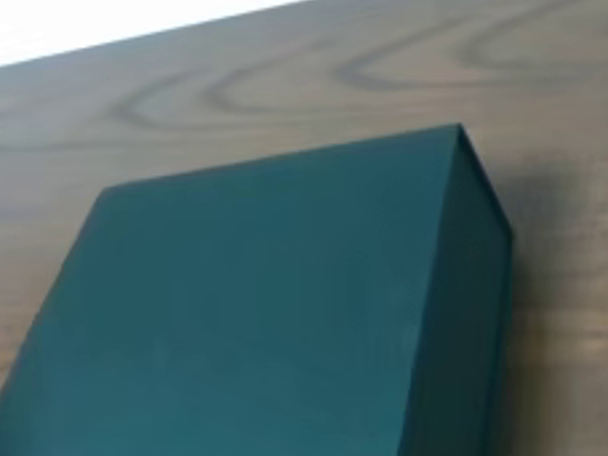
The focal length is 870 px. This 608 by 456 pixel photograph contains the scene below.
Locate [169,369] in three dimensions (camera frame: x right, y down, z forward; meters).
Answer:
(-0.052, 0.058, 0.370)

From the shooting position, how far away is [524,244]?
0.433 m

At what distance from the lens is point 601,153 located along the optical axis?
0.449 metres

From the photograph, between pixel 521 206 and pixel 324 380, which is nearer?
pixel 324 380

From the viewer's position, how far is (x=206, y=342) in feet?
1.211

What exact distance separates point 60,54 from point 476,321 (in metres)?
0.583

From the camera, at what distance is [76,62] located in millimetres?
811

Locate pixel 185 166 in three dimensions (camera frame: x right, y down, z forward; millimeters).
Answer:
(-76, -41, 625)

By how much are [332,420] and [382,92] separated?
0.314m

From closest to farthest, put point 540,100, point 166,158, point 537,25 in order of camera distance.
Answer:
point 540,100 → point 537,25 → point 166,158

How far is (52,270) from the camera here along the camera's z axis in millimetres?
613

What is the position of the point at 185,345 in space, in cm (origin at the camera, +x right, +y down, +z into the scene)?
(-4.6, 4.9, 37.4)

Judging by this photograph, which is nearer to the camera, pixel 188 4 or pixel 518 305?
pixel 518 305

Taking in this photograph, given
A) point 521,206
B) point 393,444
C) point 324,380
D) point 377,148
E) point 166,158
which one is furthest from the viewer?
point 166,158

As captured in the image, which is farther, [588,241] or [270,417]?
[588,241]

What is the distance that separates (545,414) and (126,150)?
16.09 inches

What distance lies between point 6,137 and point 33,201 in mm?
112

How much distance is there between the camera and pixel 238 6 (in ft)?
2.522

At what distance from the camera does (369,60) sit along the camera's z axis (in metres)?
0.610

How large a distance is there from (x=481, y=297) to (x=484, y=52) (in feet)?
0.770

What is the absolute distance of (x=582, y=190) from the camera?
43.8 cm

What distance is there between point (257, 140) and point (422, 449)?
340 millimetres

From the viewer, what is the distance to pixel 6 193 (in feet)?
2.335
